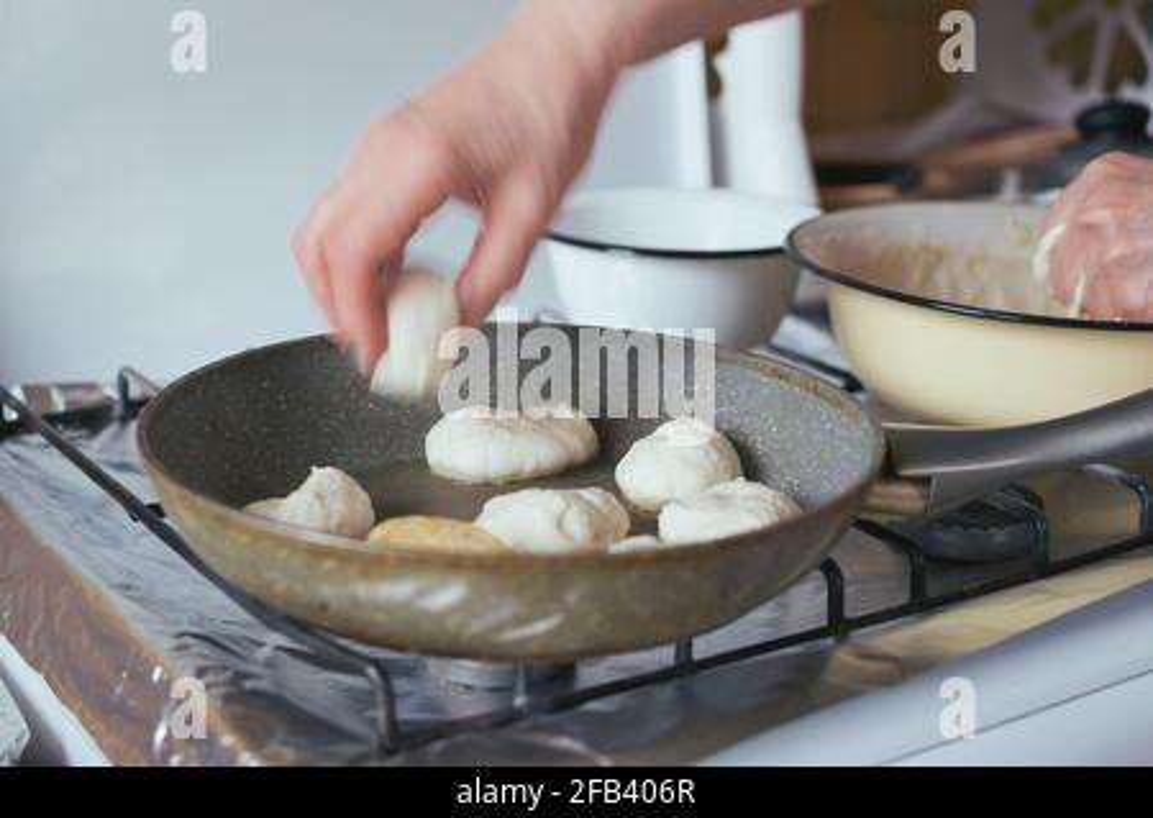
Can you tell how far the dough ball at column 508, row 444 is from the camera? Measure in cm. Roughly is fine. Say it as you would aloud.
Ninety-six centimetres.
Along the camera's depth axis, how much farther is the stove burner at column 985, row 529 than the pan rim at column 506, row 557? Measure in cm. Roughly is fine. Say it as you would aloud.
Twenty centimetres.
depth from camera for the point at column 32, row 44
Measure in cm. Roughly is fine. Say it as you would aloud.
One hundred thirteen centimetres.
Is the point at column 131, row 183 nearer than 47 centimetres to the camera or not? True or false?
False.
